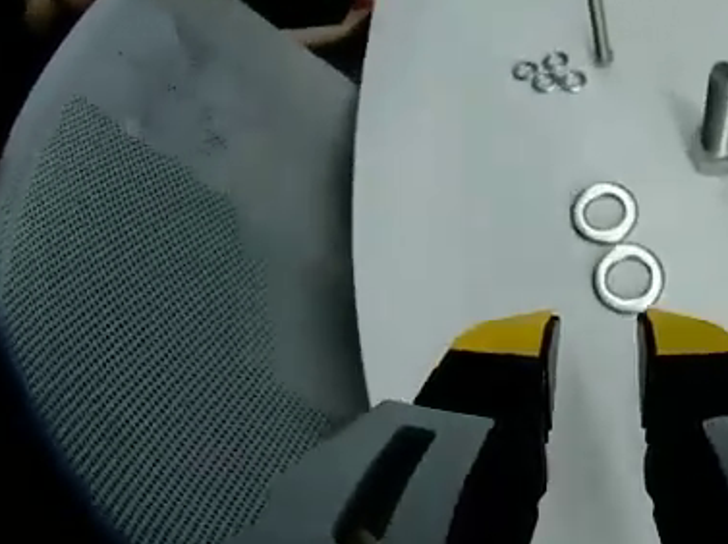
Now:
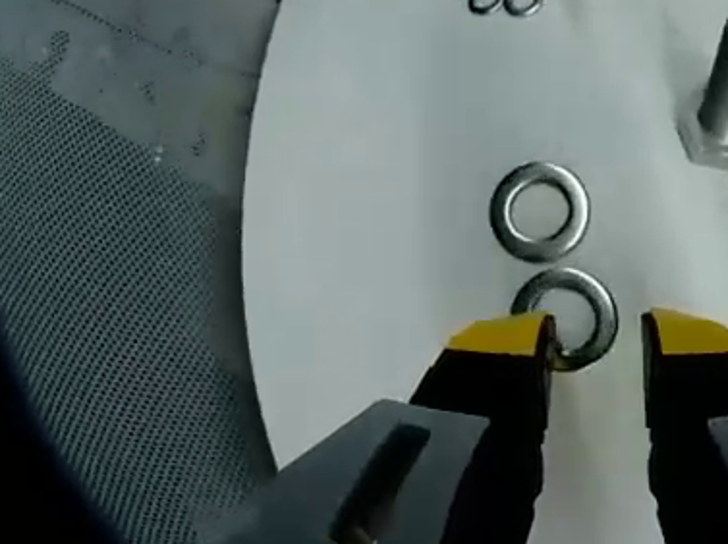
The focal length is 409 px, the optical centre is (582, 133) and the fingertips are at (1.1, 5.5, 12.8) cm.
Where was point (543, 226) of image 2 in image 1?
[609, 222]
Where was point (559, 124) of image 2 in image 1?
[608, 159]
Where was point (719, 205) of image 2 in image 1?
[715, 204]
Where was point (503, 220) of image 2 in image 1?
[579, 222]
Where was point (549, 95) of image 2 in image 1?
[599, 141]
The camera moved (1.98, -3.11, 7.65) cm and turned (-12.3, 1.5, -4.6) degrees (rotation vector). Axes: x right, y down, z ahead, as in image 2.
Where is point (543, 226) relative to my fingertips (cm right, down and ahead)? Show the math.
Match in image 1: (609, 222)
Lens distortion: small
Corrected for the turn = (609, 222) rotated by (12.3, -1.5, 4.6) degrees = (594, 134)
Shift in y = 134 - 226 = -92 px
Pixels from centre = 134 - 133 = 1 px
Depth = (focal length * move down - pixels from centre * move ahead) / shift = (409 * (-3.11) - 1 * 7.65) / (-92) = (-1271.99 - 7.65) / (-92) = -1279.64 / (-92) = 13.9 cm
Right of the camera = (x - centre x) * depth / focal length = (543 - 582) * 13.9 / 409 = -1.3 cm
Down from the camera = (y - centre y) * depth / focal length = (226 - 133) * 13.9 / 409 = 3.2 cm
Offset = (right, down, depth) - fingertips = (-1.3, 3.2, 13.9) - (1.1, 5.5, 12.8) = (-2.4, -2.3, 1.1) cm
If I closed now, would that point be between the fingertips? no
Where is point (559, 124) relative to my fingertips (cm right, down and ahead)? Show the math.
Match in image 1: (608, 159)
Lens distortion: small
Corrected for the turn = (608, 159) rotated by (12.3, -1.5, 4.6) degrees = (599, 72)
Shift in y = 72 - 124 = -52 px
Pixels from centre = 72 - 133 = -61 px
Depth = (focal length * move down - pixels from centre * move ahead) / shift = (409 * (-3.11) - (-61) * 7.65) / (-52) = (-1271.99 - (-466.65)) / (-52) = -805.34 / (-52) = 15.5 cm
Right of the camera = (x - centre x) * depth / focal length = (559 - 582) * 15.5 / 409 = -0.9 cm
Down from the camera = (y - centre y) * depth / focal length = (124 - 133) * 15.5 / 409 = -0.3 cm
Offset = (right, down, depth) - fingertips = (-0.9, -0.3, 15.5) - (1.1, 5.5, 12.8) = (-2.0, -5.8, 2.7) cm
If I closed now, would that point be between the fingertips? no
